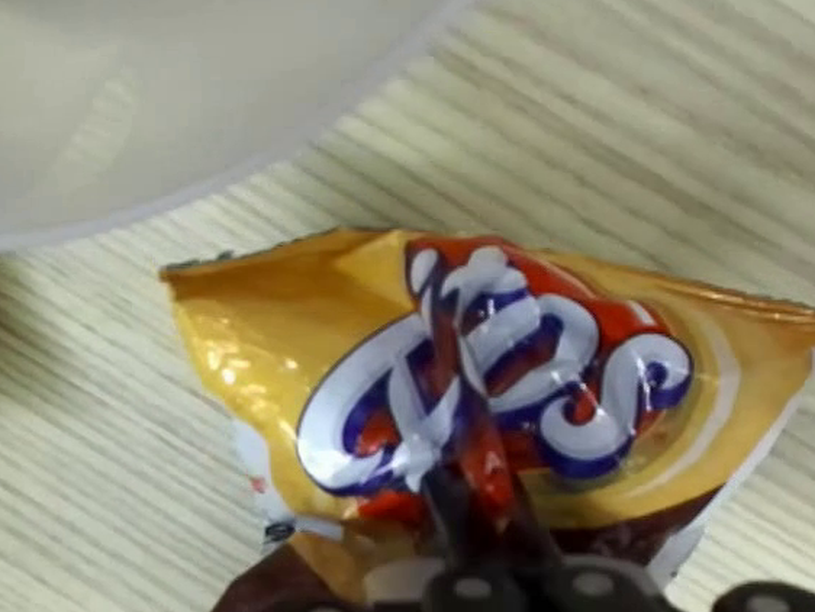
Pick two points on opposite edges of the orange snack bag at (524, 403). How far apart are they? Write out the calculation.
Actual size ≈ 8.1 cm
Endpoints: (236, 420), (801, 388)
Size in the image = √((801 − 236)² + (420 − 388)²) = 566 px
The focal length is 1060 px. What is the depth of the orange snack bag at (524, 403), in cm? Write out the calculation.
Depth = focal length × actual size ÷ size in the image = 1060 × 8.1 ÷ 566 = 15.2 cm
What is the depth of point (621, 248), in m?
0.21
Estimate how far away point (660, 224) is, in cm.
20.4
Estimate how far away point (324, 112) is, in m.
0.13
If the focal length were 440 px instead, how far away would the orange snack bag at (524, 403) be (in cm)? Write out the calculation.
Depth = focal length × actual size ÷ size in the image = 440 × 8.1 ÷ 566 = 6.3 cm
